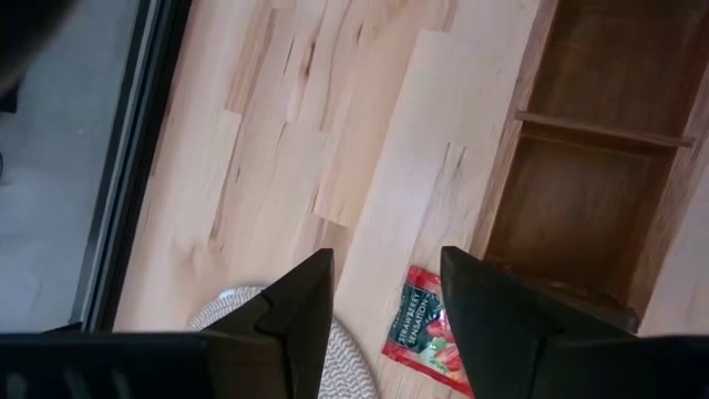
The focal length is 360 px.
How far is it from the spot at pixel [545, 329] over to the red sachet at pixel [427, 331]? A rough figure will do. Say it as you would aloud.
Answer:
one hundred eighty-seven millimetres
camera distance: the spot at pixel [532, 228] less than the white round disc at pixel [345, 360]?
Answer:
yep
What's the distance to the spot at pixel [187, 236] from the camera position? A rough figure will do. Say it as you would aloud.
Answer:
three hundred thirty millimetres
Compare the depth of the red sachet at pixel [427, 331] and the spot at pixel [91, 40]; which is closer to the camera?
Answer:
the red sachet at pixel [427, 331]
